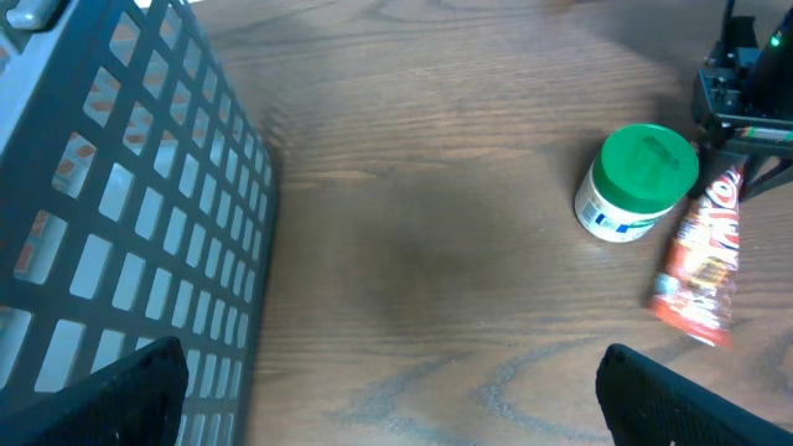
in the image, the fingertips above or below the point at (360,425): Above
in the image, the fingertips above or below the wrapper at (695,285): Below
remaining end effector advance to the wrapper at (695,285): 20.3 centimeters
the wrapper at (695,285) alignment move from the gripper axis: Right: 24.5 centimeters / down: 11.8 centimeters
